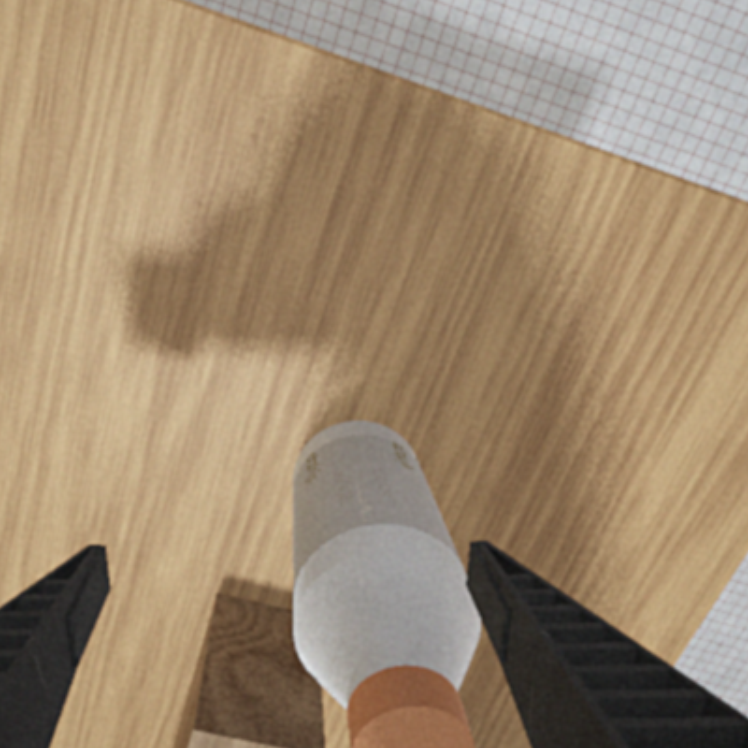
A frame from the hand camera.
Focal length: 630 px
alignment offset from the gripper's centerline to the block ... Left: 16 millimetres and down: 105 millimetres.
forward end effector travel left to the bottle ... 7 millimetres.
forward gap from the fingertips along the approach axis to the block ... 50 millimetres.
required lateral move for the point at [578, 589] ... Right.
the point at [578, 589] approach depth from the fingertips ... 121 millimetres.
